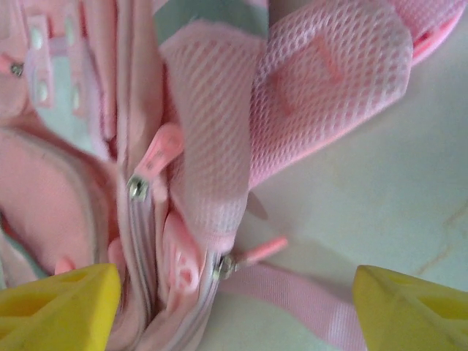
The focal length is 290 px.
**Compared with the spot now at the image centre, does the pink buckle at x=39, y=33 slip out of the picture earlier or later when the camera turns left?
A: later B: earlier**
A

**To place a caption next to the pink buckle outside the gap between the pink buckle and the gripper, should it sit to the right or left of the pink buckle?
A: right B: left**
B

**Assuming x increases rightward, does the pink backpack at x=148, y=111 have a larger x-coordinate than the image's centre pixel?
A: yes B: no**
B

